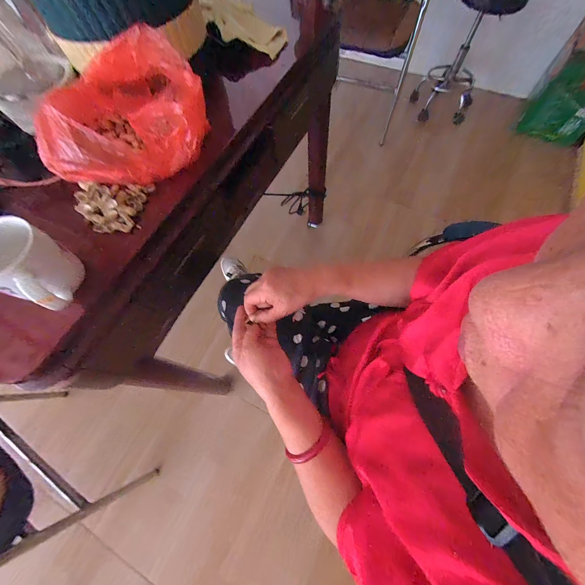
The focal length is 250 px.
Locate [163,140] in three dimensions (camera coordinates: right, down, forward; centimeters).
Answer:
(-18.7, -22.0, 36.4)

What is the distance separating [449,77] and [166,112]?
6.028 feet

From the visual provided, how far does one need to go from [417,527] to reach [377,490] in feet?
0.14

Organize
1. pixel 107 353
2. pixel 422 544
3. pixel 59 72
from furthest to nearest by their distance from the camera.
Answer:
pixel 59 72 → pixel 107 353 → pixel 422 544

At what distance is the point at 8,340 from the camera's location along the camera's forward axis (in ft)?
1.07

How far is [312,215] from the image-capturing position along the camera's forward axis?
1.23 meters

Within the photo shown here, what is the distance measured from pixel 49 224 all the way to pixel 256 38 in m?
0.53

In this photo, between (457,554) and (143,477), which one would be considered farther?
(143,477)

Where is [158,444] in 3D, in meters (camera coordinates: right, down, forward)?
(-0.494, 0.562, 0.929)

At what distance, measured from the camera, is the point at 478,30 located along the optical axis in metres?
1.22

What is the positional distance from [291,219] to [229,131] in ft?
1.98

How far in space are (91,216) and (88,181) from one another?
6.8cm

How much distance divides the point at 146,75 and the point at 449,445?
61.7cm

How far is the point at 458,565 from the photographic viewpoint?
0.537 feet

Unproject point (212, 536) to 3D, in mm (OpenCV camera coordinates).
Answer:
(-261, 795, 820)

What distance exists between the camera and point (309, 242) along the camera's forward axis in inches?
53.00

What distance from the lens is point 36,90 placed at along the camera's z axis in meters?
0.42

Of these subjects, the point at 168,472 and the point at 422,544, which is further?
the point at 168,472

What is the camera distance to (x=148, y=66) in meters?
0.37

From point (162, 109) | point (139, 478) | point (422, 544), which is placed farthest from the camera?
point (139, 478)

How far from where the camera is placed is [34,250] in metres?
0.28

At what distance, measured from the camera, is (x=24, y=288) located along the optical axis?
0.26m

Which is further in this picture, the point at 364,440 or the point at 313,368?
the point at 313,368
